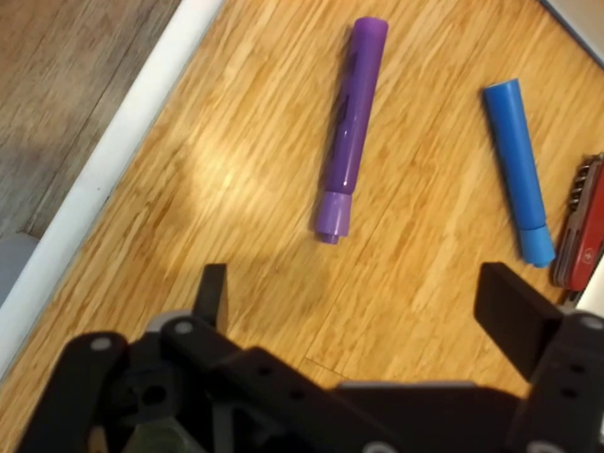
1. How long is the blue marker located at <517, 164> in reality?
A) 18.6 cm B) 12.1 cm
B) 12.1 cm
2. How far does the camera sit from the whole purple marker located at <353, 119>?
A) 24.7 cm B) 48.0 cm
A) 24.7 cm
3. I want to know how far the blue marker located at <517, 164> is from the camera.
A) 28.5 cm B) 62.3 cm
A) 28.5 cm
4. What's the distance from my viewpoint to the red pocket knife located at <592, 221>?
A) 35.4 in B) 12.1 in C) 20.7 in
B) 12.1 in
